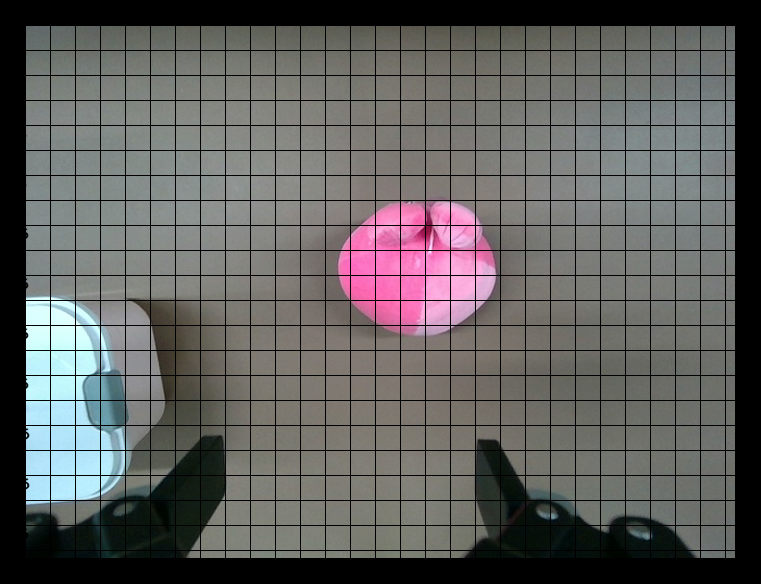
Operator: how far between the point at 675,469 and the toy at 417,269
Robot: 20.3 inches.
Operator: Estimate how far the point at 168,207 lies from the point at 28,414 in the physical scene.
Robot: 11.4 inches.
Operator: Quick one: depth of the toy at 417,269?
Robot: 17.7 inches.
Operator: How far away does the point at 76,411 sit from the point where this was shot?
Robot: 17.7 inches.
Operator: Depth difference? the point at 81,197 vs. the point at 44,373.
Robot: 5.5 inches.
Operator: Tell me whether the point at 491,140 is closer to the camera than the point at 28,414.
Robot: No.
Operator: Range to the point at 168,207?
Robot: 22.9 inches.
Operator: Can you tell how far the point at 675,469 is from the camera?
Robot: 24.5 inches.
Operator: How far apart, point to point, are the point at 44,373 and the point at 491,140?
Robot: 22.9 inches.
